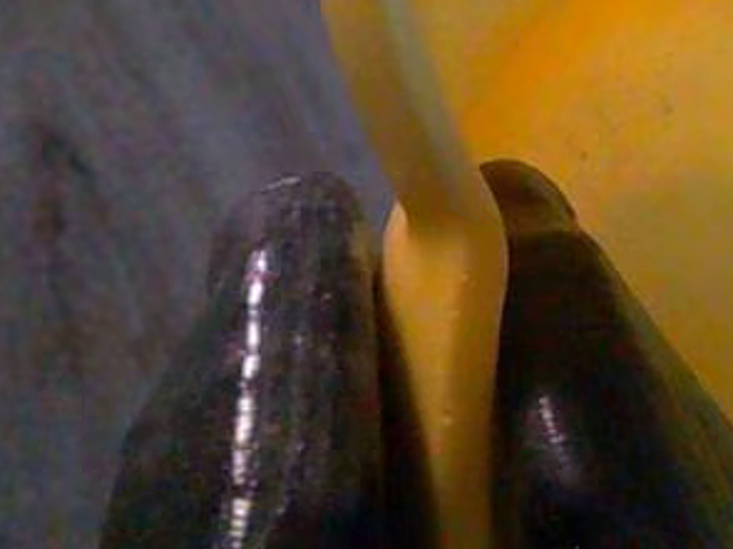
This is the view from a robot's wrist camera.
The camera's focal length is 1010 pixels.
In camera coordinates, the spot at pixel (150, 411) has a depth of 0.07 m.
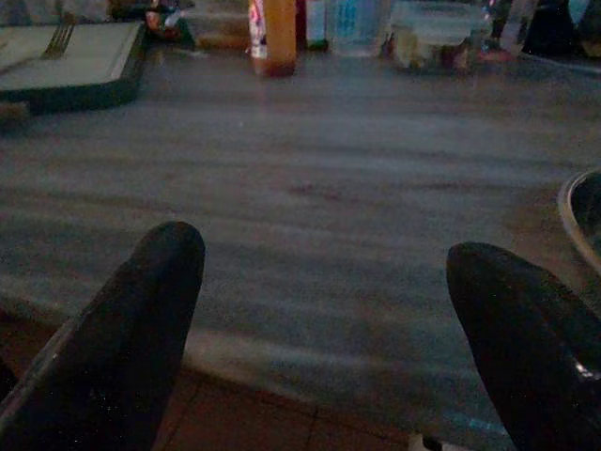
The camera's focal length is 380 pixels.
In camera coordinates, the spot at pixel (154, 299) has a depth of 0.07 m.
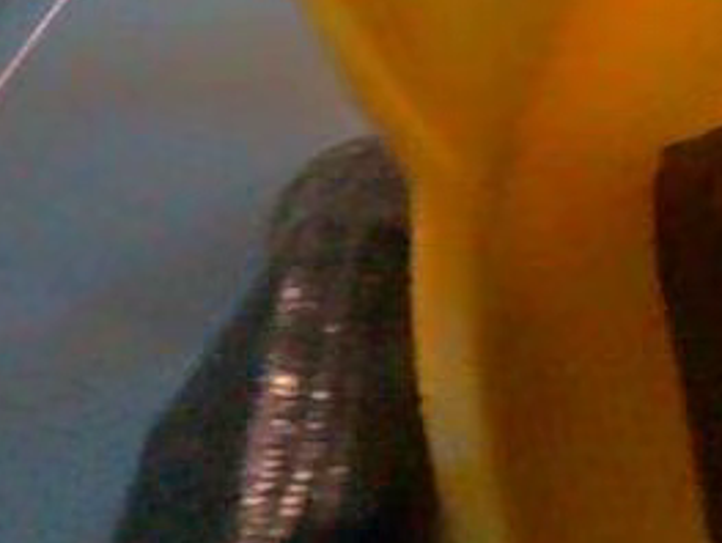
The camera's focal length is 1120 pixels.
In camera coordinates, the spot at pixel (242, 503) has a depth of 0.06 m.
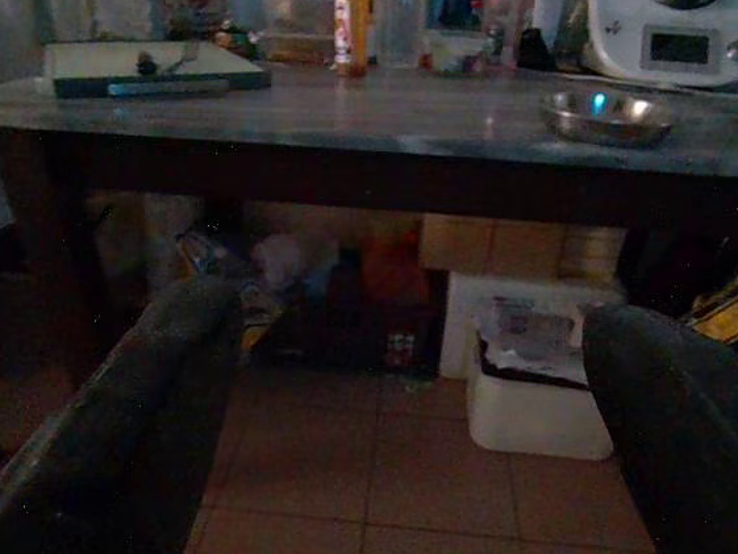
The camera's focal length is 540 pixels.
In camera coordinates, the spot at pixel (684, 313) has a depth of 1.02 m.
